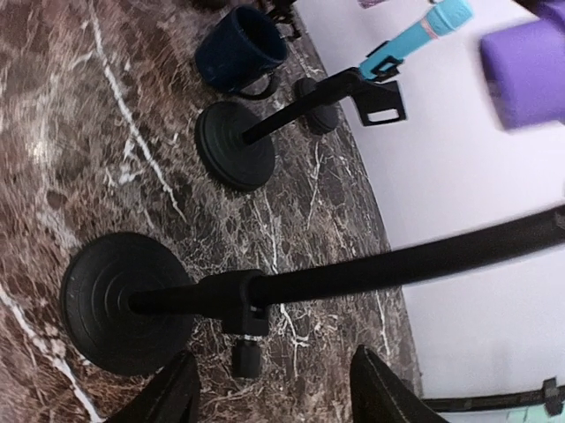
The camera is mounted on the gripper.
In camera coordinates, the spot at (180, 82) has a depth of 311 millimetres.
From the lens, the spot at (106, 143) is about 231 millimetres away.
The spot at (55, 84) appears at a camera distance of 201 millimetres.
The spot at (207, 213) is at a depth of 294 millimetres.
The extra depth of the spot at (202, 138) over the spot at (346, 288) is 207 millimetres.
